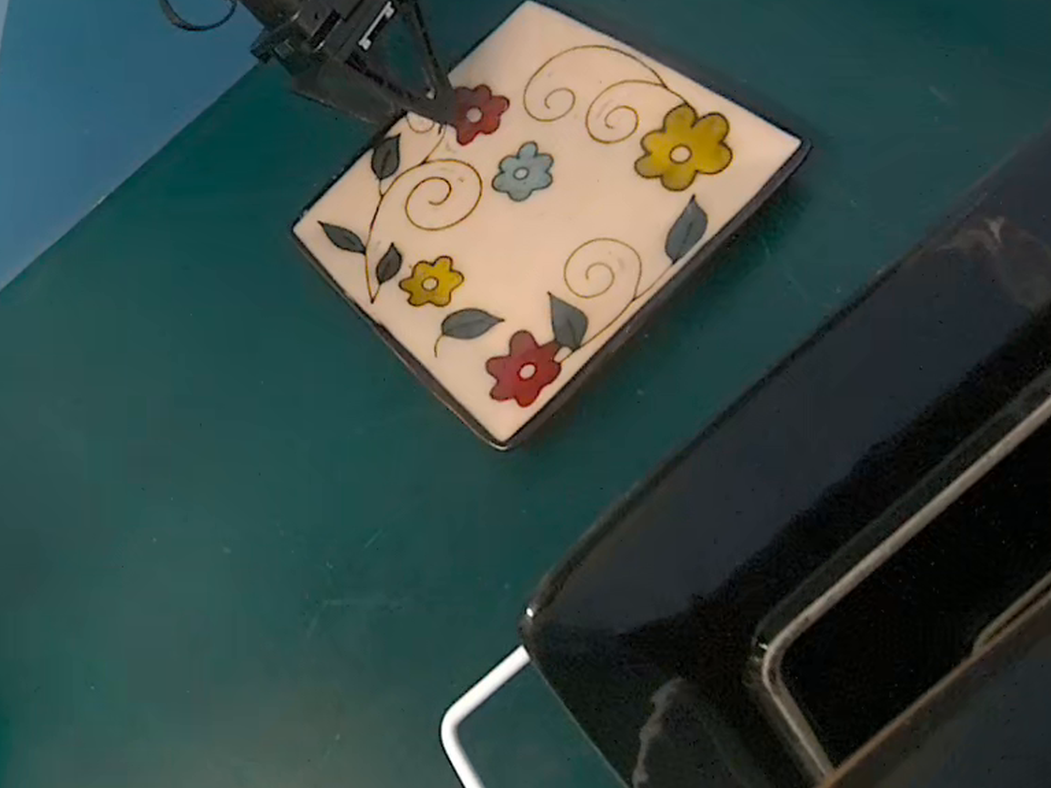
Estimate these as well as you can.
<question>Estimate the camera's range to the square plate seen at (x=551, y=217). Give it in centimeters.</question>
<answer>49.6 centimeters.</answer>
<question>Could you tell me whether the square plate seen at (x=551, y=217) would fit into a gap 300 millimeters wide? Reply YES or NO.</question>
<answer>YES.</answer>
